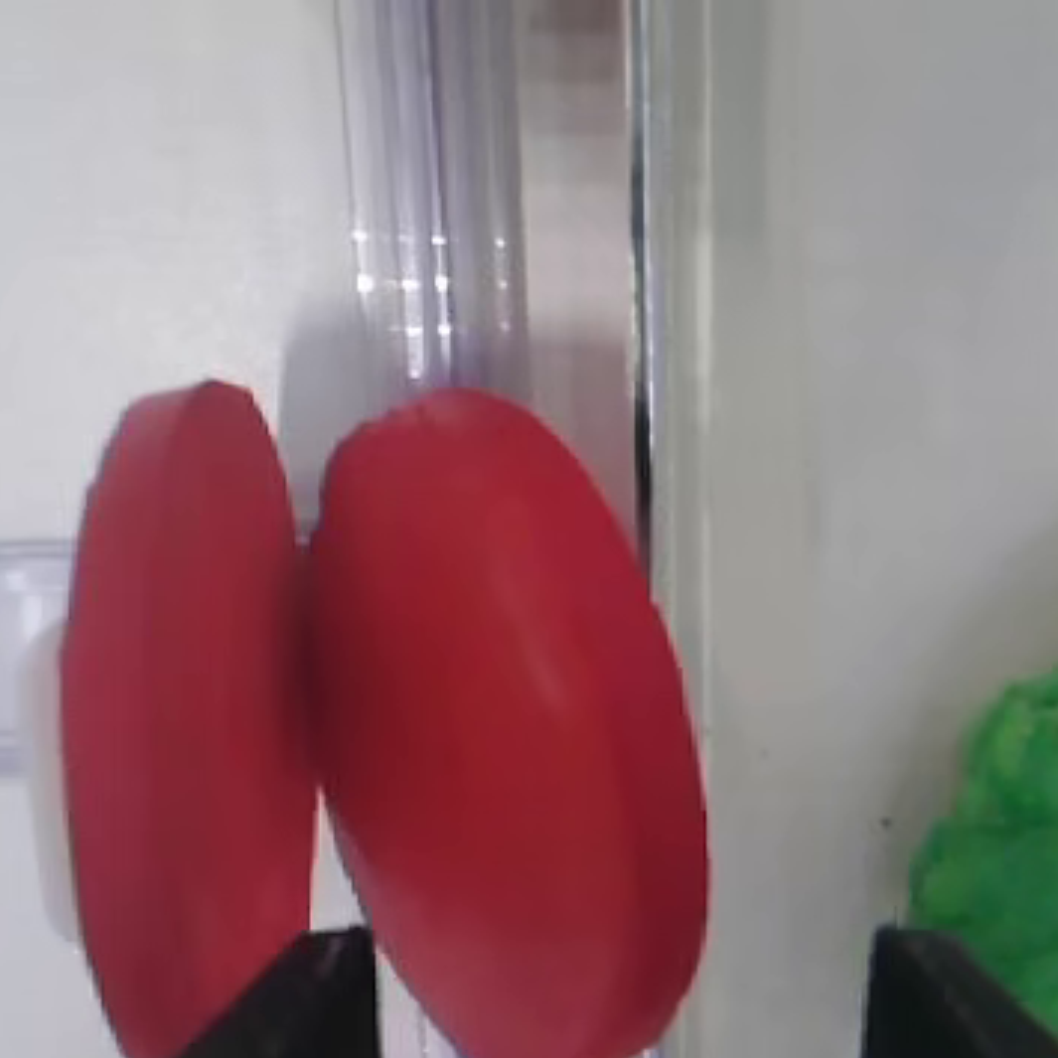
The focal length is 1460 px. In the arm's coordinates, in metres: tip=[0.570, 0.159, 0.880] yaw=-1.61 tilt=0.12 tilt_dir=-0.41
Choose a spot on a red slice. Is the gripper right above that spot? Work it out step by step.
Red slice: at (496, 686)
Where the gripper would land: (613, 881)
Offset right in the picture: about -0.011 m
Offset up in the picture: about 0.019 m
Picture right, in the arm's axes = (cos(yaw), sin(yaw)) = (cos(-1.61), sin(-1.61)) = (-0.039, -0.999)
Picture up, in the arm's axes = (-sin(yaw), cos(yaw)) = (0.999, -0.039)
Move = offset right * picture right + offset up * picture up = -0.011 * (-0.039, -0.999) + 0.019 * (0.999, -0.039) = (0.019, 0.010) m
Goal = tip + move = (0.570, 0.159) + (0.019, 0.010) = (0.589, 0.169) m
Distance to move = sqrt(0.019^2 + 0.010^2) = 0.021 m
Lined up (within 0.02 m)? 0.021 >= 0.02, so no
